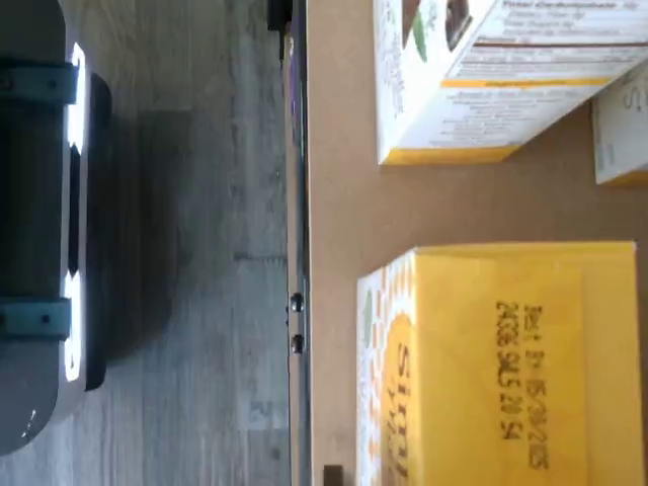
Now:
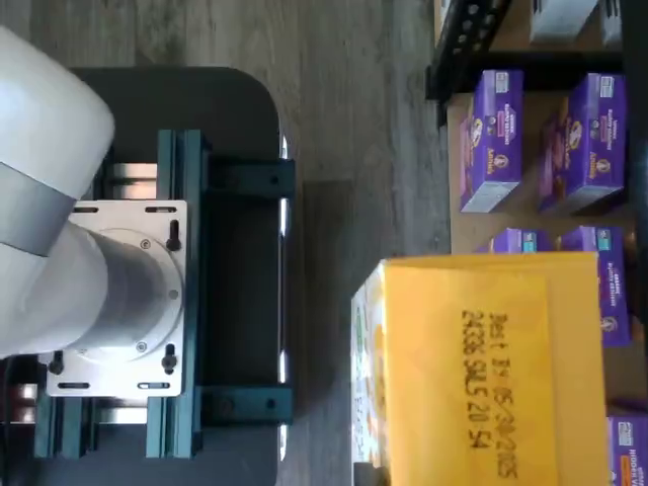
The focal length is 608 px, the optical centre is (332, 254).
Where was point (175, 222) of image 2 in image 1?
out of view
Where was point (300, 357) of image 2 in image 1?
[134, 292]
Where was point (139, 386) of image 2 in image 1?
out of view
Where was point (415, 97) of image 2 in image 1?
[257, 27]
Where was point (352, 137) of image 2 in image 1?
[191, 66]
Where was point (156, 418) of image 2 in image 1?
out of view
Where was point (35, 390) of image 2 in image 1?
out of view
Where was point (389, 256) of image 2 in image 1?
[229, 190]
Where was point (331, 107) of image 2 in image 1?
[169, 35]
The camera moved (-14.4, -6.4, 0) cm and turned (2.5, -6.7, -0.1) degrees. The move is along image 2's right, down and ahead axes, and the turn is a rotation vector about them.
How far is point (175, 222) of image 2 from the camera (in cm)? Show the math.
In image 1: out of view, so can't triangulate
Estimated depth ≈ 60.0 cm
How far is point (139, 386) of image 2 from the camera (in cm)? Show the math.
In image 1: out of view, so can't triangulate
Estimated depth ≈ 58.0 cm
